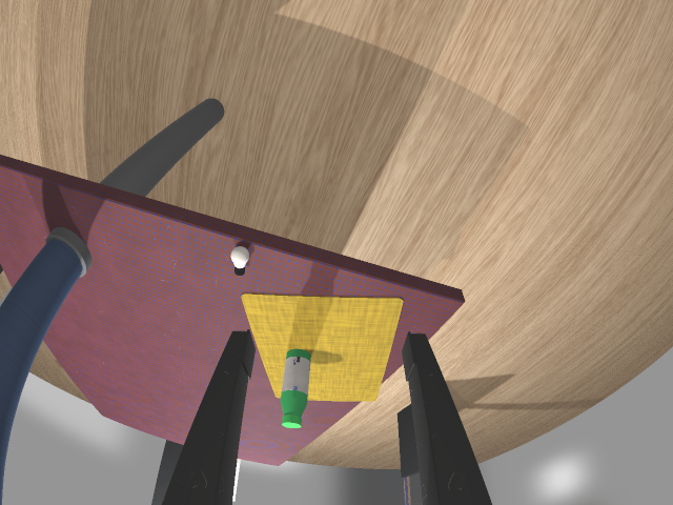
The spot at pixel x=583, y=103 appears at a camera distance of 0.82 m.
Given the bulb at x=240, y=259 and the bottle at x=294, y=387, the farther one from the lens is the bottle.
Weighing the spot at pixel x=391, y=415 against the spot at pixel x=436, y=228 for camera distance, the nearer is the spot at pixel x=436, y=228.
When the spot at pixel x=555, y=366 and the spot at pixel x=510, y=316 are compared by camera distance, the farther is the spot at pixel x=555, y=366.
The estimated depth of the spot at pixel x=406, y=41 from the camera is 0.77 m.
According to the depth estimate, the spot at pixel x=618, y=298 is 1.51 m from the camera.
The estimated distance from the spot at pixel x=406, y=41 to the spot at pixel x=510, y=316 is 1.49 m.
